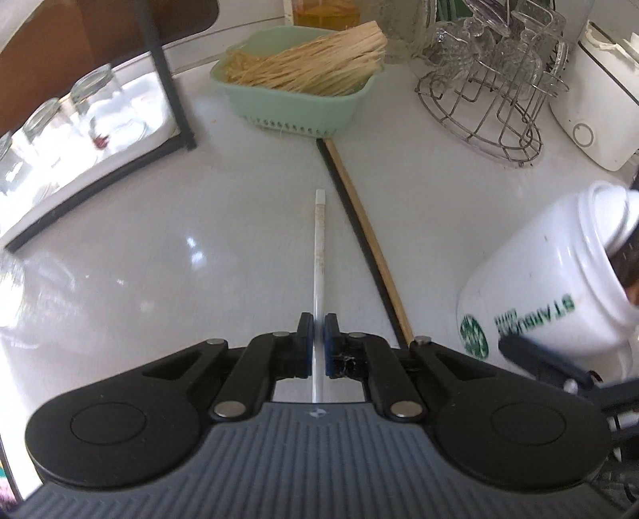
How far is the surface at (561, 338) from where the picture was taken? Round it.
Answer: 4 inches
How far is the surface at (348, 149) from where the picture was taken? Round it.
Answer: 10 inches
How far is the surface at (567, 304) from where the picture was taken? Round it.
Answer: 4 inches
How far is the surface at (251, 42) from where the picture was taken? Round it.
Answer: 10 inches
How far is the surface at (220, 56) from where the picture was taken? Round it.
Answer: 13 inches
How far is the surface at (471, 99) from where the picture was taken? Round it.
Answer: 12 inches
